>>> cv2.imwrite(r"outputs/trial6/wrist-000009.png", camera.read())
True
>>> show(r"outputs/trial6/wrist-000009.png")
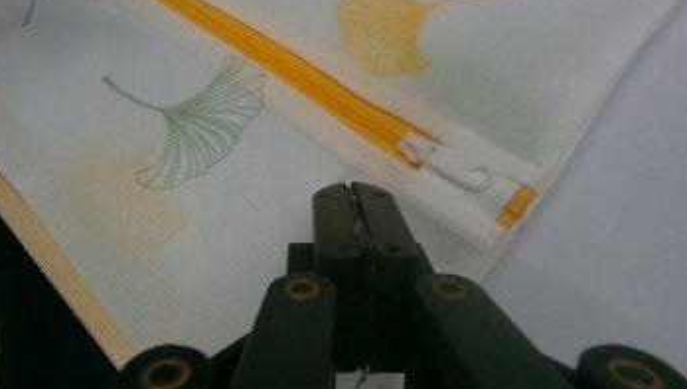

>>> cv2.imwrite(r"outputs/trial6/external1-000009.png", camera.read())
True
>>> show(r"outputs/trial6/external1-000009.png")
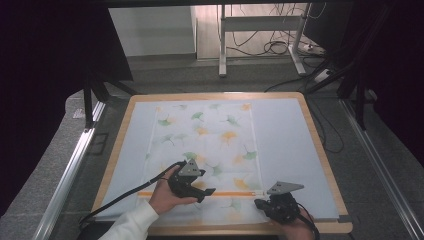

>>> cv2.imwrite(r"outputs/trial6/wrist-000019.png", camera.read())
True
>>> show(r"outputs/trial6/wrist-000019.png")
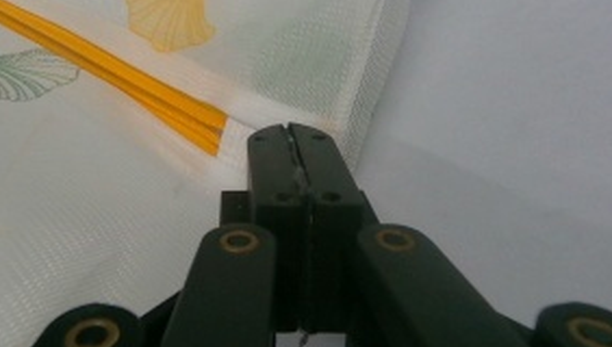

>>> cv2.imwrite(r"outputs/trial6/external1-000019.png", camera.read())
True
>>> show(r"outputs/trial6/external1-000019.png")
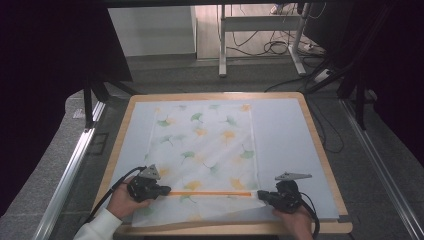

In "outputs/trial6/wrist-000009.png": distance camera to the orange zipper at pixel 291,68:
14 centimeters
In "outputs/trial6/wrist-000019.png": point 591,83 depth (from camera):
12 centimeters
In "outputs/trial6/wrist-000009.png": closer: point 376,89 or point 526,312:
Point 526,312
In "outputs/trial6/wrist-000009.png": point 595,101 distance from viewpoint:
13 centimeters
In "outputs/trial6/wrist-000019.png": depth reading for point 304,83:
10 centimeters
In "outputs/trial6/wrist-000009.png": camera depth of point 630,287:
11 centimeters
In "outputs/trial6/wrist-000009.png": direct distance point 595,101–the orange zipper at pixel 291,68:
9 centimeters
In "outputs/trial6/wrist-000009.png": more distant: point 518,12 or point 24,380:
Point 24,380
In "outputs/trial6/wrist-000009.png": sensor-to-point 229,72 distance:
15 centimeters
